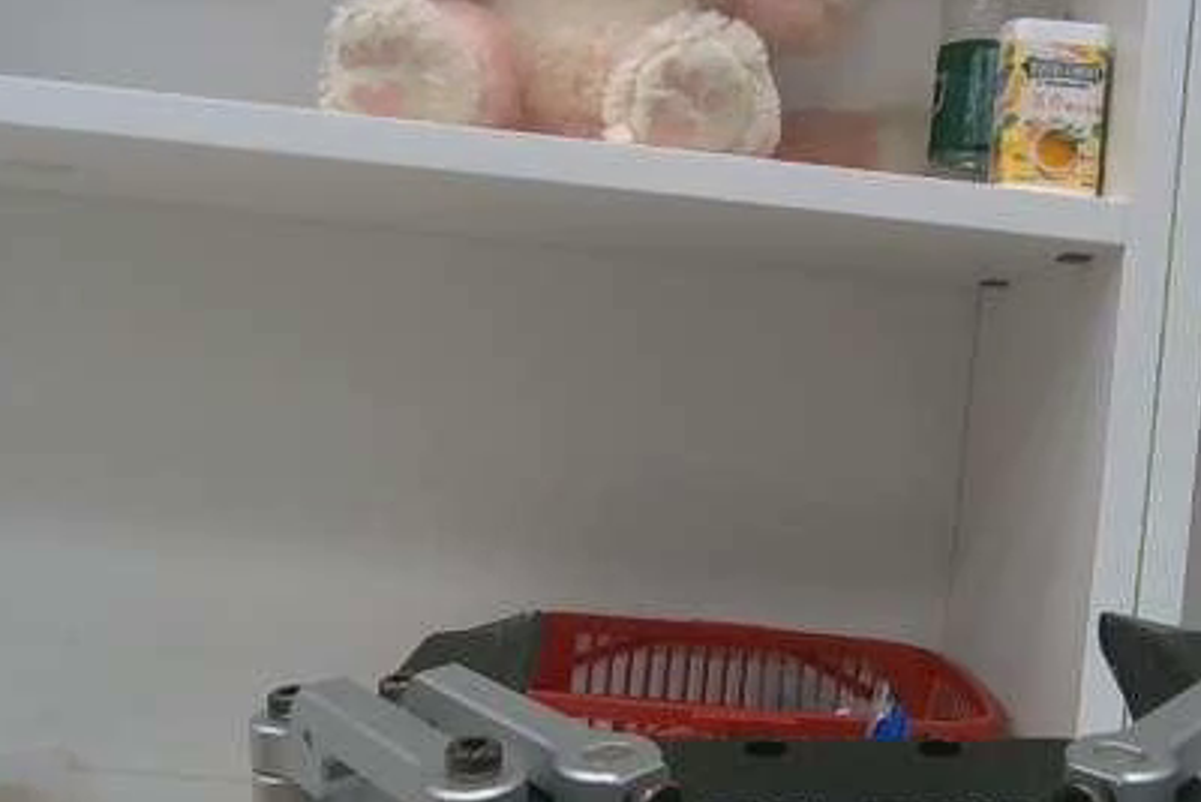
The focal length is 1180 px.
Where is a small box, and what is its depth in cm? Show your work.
Location: (1058, 64)
Endpoints: (999, 100), (1106, 110)
Size in pixels = √((1106 − 999)² + (110 − 100)²) = 107 px
Actual size ≈ 4.6 cm
Distance = focal length × actual size ÷ size in pixels = 1180 × 4.6 ÷ 107 = 50.7 cm
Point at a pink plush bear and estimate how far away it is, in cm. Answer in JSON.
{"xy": [611, 13], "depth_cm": 54.9}
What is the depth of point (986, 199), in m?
0.463
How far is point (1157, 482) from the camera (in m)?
0.468
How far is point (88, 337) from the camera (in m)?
0.670
